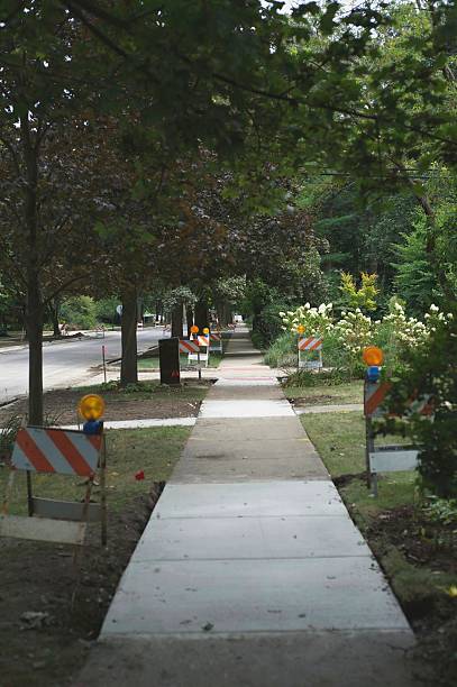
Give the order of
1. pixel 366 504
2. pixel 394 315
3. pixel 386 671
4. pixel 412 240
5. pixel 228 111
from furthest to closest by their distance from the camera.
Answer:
pixel 412 240, pixel 394 315, pixel 366 504, pixel 228 111, pixel 386 671

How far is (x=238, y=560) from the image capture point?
196 inches

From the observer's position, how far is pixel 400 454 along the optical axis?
6402 mm

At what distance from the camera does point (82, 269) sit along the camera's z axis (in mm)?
10211

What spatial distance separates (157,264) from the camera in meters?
11.5

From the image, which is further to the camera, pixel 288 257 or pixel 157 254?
pixel 288 257

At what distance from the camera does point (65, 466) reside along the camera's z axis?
505 centimetres

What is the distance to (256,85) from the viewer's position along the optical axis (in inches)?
179

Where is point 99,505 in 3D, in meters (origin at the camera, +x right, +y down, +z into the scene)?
(-0.91, 1.15, 5.20)

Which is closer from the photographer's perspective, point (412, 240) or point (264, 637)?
point (264, 637)

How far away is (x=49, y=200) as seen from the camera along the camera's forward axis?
8.92 m

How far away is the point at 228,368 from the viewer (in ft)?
78.5

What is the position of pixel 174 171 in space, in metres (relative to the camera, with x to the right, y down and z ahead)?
(-0.54, -1.74, 7.40)

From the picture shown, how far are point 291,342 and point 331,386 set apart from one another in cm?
759

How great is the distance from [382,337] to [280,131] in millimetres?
13148

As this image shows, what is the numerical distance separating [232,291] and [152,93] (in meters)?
24.2

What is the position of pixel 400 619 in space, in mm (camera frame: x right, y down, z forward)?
(919, 1475, 3928)

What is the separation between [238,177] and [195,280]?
11.7 m

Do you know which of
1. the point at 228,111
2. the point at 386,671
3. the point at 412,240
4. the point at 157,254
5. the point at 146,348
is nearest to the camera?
the point at 386,671

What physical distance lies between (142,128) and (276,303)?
94.5 feet

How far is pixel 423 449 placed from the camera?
401 centimetres

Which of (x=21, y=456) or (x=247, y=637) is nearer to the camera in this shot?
(x=247, y=637)

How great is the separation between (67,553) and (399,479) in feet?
11.5
